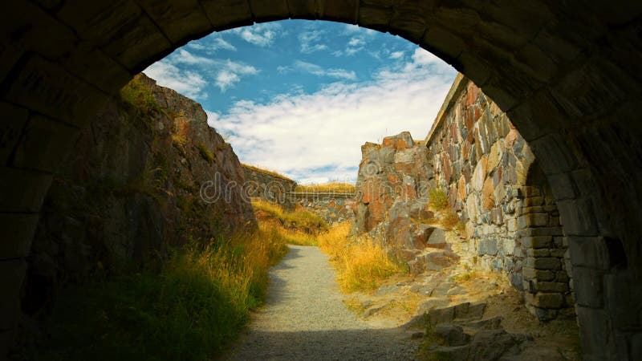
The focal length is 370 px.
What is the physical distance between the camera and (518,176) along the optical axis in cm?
527

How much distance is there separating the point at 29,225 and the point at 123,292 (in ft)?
6.33

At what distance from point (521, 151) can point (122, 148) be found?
570cm

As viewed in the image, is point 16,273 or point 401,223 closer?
point 16,273

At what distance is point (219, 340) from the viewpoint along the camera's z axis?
445cm

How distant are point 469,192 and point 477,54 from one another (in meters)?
5.48

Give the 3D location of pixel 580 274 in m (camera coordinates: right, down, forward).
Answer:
(1.99, 0.72, 2.81)

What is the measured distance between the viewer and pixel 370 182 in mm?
11938

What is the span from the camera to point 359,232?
1220 centimetres

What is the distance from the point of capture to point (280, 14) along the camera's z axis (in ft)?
8.32

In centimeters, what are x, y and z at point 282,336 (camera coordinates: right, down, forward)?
(-56, 225, 530)

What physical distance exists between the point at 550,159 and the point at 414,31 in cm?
146

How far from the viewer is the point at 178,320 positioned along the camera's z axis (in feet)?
13.6

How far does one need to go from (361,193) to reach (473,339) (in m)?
8.47

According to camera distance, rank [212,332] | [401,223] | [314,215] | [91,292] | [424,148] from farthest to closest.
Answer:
[314,215] > [424,148] > [401,223] > [212,332] > [91,292]

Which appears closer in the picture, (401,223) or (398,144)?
(401,223)

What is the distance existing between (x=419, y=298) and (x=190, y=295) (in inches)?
153

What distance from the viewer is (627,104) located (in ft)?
6.70

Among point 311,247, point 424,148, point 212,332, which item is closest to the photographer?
point 212,332

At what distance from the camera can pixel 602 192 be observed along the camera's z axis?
249 cm

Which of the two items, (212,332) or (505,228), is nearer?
(212,332)

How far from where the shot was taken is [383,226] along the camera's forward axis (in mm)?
10227

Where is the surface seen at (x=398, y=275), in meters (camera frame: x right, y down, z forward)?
(1.70, 2.09, 8.08)
